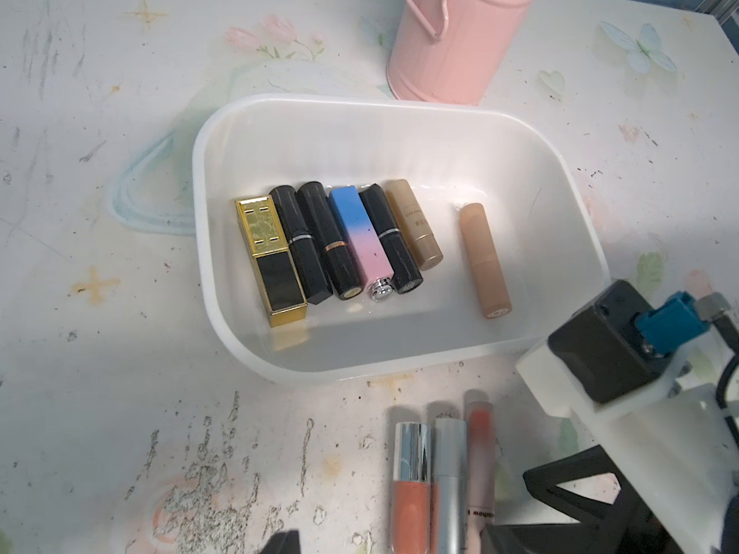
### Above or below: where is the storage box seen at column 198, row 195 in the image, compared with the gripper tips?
above

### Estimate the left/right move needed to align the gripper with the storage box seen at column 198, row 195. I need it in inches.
4 inches to the left

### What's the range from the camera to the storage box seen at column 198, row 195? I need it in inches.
8 inches

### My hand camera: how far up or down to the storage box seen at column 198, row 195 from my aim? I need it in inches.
2 inches up

